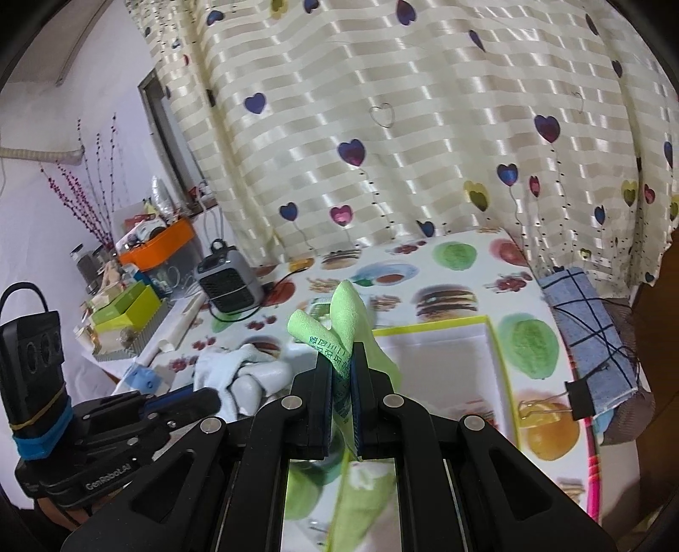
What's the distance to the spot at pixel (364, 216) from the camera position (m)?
approx. 0.589 m
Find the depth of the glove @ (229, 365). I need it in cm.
approx. 15.4 cm
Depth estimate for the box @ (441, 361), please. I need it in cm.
approx. 28.4 cm
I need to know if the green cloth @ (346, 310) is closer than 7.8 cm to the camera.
nope
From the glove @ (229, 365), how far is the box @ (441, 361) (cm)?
approx. 23.6 cm
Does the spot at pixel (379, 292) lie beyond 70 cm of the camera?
nope
